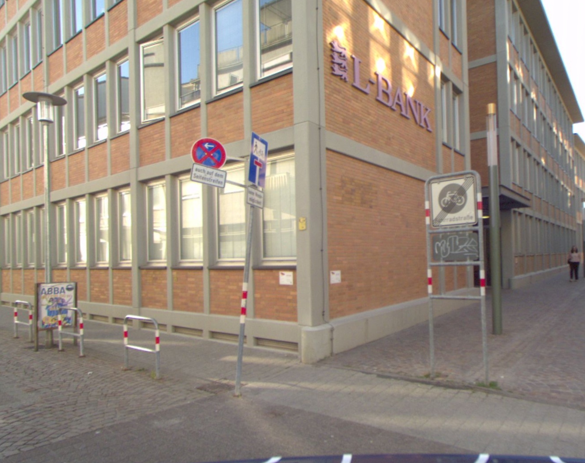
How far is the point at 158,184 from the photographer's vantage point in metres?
9.53

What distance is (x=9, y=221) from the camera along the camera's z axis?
1609 cm

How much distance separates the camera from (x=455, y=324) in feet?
29.9

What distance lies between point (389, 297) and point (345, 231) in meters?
2.03

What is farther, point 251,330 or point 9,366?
point 9,366

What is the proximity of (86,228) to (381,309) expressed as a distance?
820 cm

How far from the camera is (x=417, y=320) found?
8567mm

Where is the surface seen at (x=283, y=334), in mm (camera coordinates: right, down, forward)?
(-95, 1683, 6615)

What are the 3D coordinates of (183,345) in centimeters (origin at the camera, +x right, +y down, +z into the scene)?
(-209, 230, 840)

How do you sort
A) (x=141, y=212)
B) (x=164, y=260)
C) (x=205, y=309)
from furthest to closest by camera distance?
(x=141, y=212) → (x=164, y=260) → (x=205, y=309)

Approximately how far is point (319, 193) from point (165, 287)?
435 centimetres

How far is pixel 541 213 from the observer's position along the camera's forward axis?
825 inches

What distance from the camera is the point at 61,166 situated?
41.6 ft

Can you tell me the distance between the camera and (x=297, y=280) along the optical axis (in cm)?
643

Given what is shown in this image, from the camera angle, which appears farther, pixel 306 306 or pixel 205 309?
pixel 205 309

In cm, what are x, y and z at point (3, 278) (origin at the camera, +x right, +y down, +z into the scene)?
(-1043, 179, 1657)

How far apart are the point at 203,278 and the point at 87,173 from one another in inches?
217

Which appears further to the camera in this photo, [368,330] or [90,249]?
[90,249]

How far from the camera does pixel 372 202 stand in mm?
7875

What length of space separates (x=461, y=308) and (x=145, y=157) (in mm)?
8862

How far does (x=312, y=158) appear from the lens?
6.39m

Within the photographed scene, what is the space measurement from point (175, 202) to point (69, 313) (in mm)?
2946

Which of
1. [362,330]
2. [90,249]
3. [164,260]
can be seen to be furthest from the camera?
[90,249]
